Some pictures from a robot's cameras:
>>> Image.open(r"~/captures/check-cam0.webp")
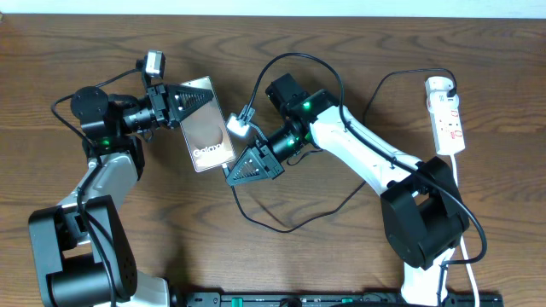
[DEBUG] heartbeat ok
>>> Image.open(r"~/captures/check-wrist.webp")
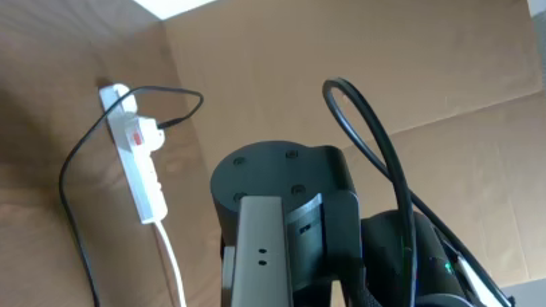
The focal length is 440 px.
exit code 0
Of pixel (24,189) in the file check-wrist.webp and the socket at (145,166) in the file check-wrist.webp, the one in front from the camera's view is pixel (24,189) in the file check-wrist.webp.
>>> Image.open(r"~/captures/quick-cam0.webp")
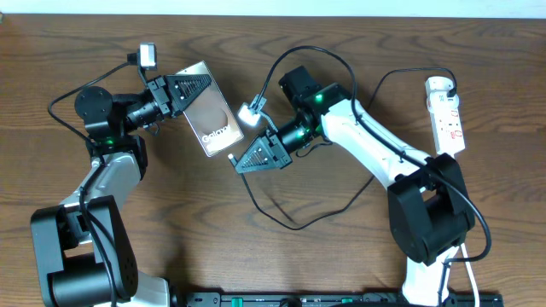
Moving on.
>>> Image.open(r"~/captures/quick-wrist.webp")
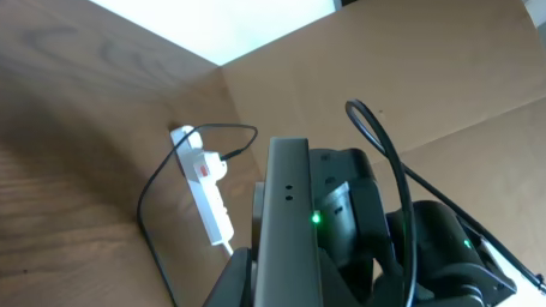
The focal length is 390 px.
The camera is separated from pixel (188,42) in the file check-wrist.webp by 105.3 cm.
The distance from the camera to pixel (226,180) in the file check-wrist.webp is 21.7 cm.
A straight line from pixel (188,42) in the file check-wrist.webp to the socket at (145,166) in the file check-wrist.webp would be 49.2 cm long.
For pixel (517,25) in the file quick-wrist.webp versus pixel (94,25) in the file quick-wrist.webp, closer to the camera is pixel (94,25) in the file quick-wrist.webp.
